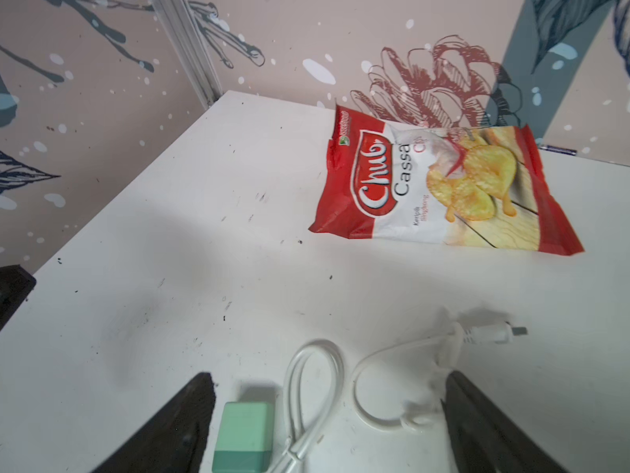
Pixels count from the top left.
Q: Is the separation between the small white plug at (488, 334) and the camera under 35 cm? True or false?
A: True.
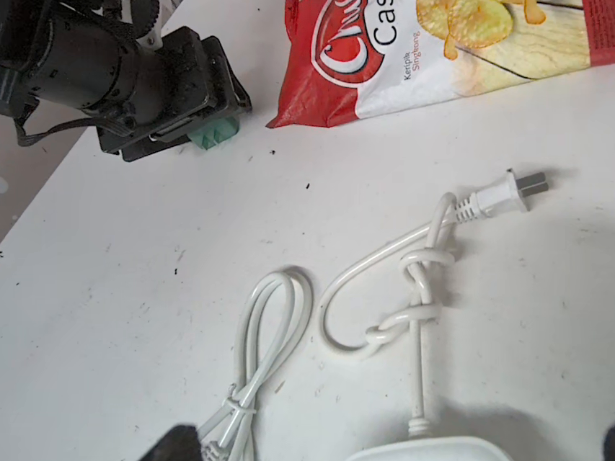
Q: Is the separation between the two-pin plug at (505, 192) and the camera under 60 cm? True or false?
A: True.
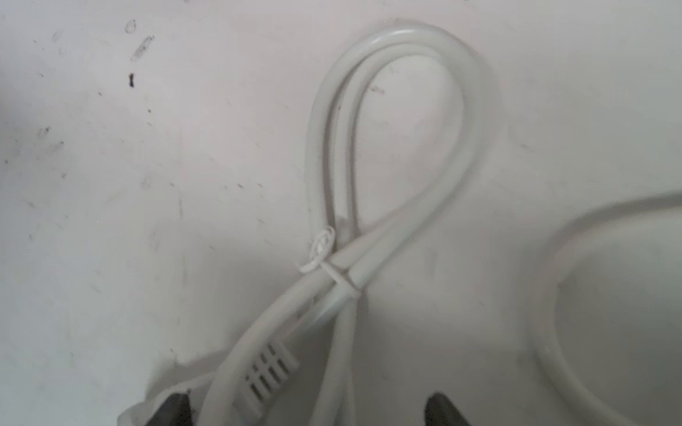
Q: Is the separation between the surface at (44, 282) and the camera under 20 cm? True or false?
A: True.
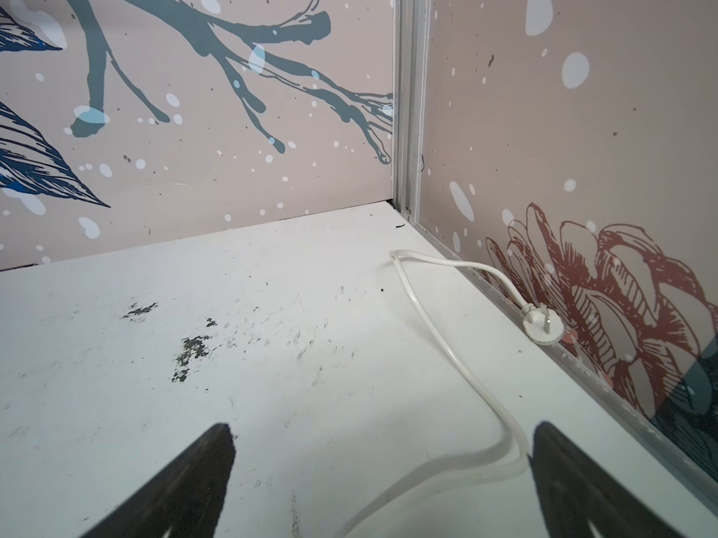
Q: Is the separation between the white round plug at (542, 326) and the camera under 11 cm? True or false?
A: False.
